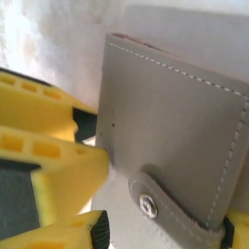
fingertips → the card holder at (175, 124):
37 millimetres.
